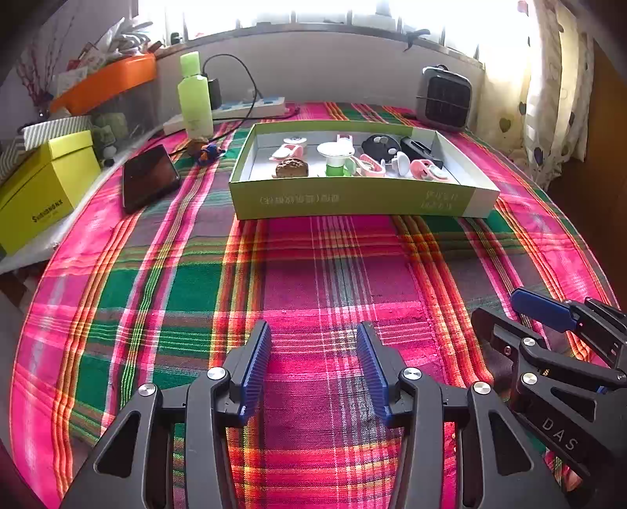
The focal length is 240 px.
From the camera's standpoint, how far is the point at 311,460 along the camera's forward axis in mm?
85

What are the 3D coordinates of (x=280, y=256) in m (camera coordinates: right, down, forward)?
(-0.022, -0.007, 0.162)

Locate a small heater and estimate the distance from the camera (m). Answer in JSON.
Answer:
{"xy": [445, 98], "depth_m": 0.331}

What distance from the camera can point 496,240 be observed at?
176mm

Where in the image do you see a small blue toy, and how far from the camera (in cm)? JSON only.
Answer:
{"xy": [208, 152], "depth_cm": 24.8}

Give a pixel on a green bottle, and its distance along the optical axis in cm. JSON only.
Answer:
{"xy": [195, 96], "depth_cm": 26.4}

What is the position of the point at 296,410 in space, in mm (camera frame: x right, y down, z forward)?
(-8, 69, 101)

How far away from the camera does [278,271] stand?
6.07 inches

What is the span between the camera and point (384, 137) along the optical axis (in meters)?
0.239

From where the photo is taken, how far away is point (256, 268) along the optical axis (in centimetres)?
15.6

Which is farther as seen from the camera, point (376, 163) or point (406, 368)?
point (376, 163)

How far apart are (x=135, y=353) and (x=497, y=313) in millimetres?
218

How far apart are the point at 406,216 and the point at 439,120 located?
1.148ft

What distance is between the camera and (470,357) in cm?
11.3

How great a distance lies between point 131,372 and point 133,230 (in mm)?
143

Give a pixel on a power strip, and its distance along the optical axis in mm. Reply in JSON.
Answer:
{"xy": [251, 108], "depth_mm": 355}

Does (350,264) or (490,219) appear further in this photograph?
(490,219)

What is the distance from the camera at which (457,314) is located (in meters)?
0.132

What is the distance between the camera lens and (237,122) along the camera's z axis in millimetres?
370

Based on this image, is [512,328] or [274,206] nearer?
[512,328]

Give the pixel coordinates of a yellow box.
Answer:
(43, 192)

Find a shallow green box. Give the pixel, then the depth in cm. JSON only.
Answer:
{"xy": [353, 202], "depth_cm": 17.8}

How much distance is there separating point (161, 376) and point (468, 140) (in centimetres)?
58.3
